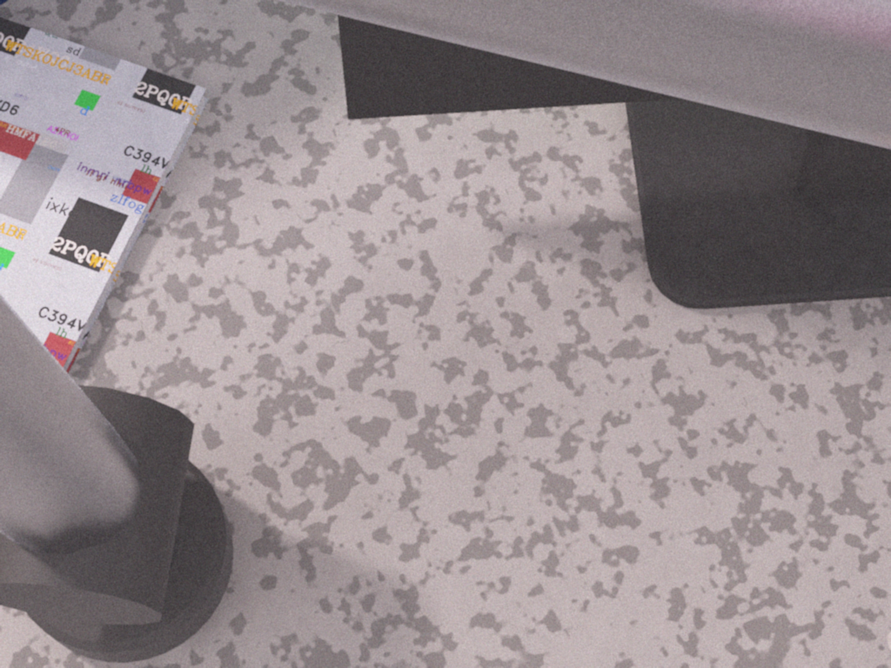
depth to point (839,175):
76 centimetres.
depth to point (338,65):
82 centimetres.
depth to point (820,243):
78 centimetres.
